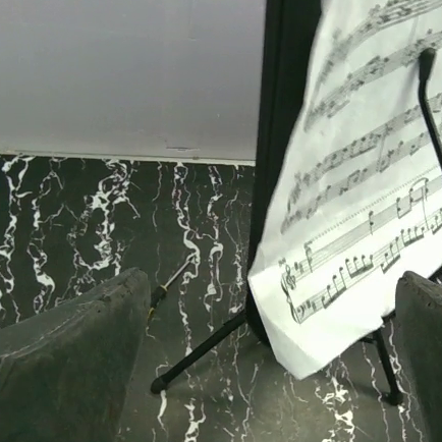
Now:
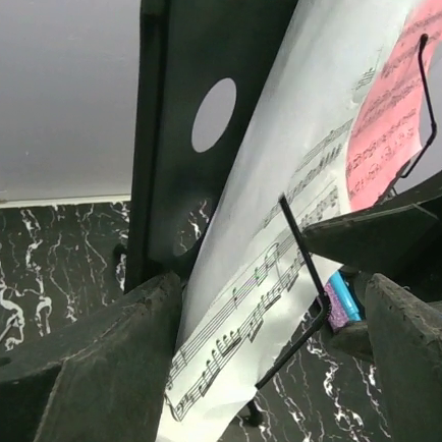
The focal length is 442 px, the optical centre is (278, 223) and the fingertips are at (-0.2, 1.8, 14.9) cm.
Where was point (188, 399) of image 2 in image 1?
[310, 306]
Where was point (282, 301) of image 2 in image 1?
[424, 243]
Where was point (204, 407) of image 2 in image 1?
[325, 320]
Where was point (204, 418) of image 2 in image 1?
[324, 330]
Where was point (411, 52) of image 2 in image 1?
out of view
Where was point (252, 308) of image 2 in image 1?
[389, 239]
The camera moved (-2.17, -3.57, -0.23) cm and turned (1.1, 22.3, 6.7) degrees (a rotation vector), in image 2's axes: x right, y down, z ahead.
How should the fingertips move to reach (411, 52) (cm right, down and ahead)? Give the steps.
In image 1: out of view, so can't triangulate
Depth by eye ≈ 34.3 cm
Right of the camera ≈ 10.5 cm
Down from the camera ≈ -13.4 cm
From the fingertips = (right, down, depth) - fingertips = (10.5, -13.4, 34.3) - (-0.2, 1.8, 14.9) = (10.7, -15.2, 19.4) cm
Between the fingers? no
